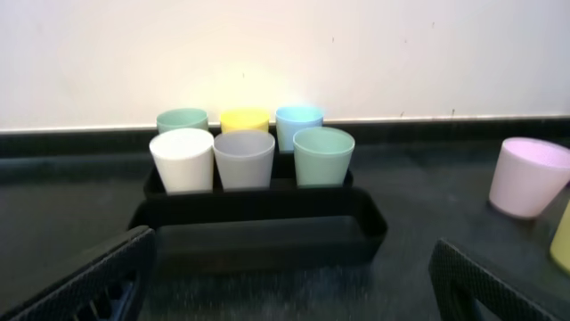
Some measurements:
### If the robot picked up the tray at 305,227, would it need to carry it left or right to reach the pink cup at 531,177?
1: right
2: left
1

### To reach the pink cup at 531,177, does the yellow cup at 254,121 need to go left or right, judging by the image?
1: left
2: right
2

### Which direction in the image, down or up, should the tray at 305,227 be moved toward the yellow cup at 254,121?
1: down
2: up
2

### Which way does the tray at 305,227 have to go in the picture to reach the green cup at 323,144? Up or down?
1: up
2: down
1

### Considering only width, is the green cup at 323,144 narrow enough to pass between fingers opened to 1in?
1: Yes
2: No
2

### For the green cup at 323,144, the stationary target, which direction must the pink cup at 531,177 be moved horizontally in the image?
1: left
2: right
1

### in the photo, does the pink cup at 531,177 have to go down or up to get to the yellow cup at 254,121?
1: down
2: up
2

